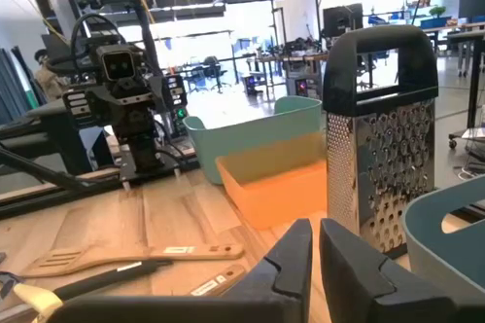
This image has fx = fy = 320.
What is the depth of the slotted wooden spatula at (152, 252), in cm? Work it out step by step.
True size ≈ 29.9 cm
Endpoints: (30, 265), (240, 244)
Size in pixels = sqrt((240 - 30)^2 + (265 - 244)^2) = 211 px
Depth = focal length * true size / size in pixels = 320 * 29.9 / 211 = 45.3 cm
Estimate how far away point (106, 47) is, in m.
0.507
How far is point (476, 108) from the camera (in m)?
2.927
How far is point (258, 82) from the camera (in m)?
5.439
